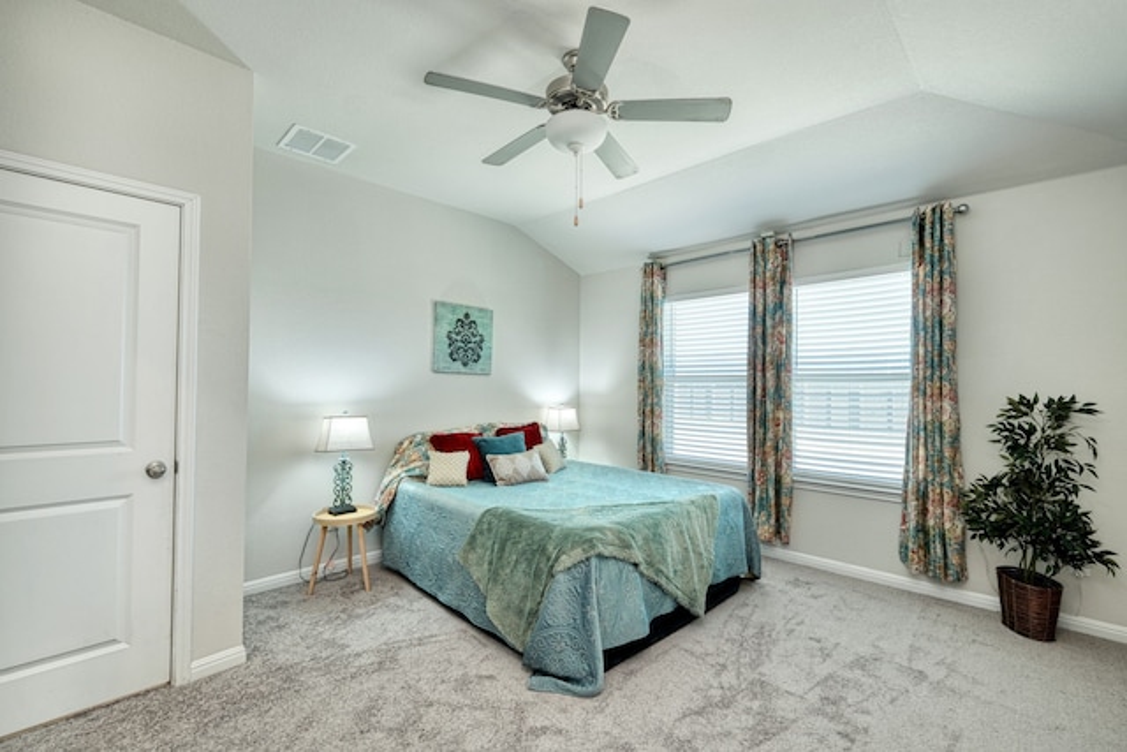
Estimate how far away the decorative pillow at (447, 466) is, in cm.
356.2
